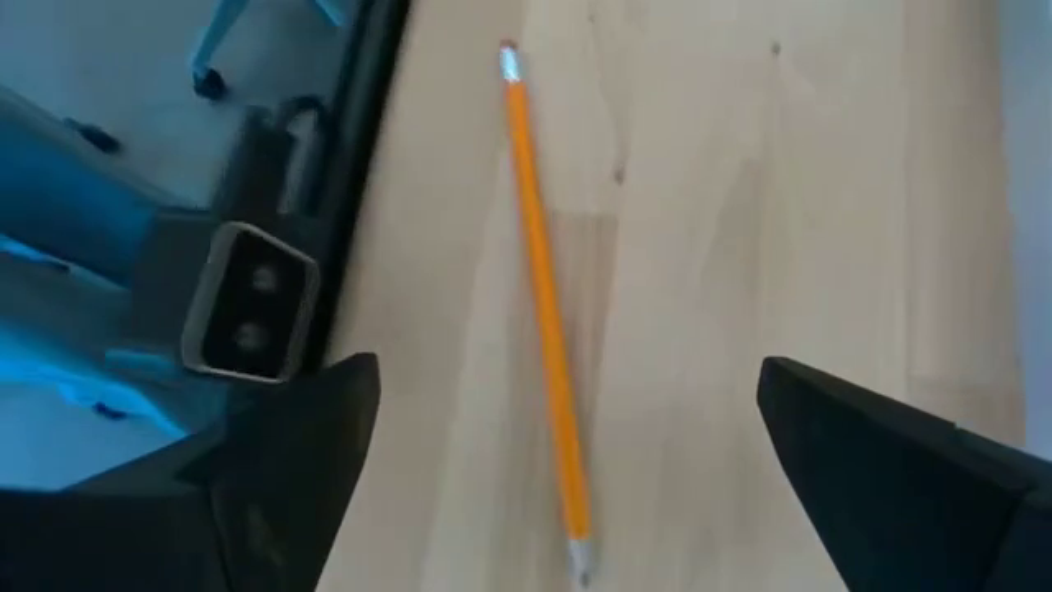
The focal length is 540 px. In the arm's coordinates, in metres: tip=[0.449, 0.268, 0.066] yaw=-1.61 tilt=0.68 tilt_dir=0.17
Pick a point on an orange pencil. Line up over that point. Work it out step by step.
Orange pencil: at (543, 318)
Spot straight below the gripper: (589, 416)
Gap right in the picture ~ -0.014 m
Gap up in the picture ~ 0.031 m
Picture right, in the arm's axes = (cos(yaw), sin(yaw)) = (cos(-1.61), sin(-1.61)) = (-0.039, -0.999)
Picture up, in the arm's axes = (-sin(yaw), cos(yaw)) = (0.999, -0.039)
Move = gap right * picture right + gap up * picture up = -0.014 * (-0.039, -0.999) + 0.031 * (0.999, -0.039) = (0.032, 0.013) m
Target = tip + move = (0.449, 0.268) + (0.032, 0.013) = (0.481, 0.281) m
Distance to move = sqrt(0.032**2 + 0.013**2) = 0.035 m
Lined up before moving (within 0.02 m)? 0.035 >= 0.02, so no
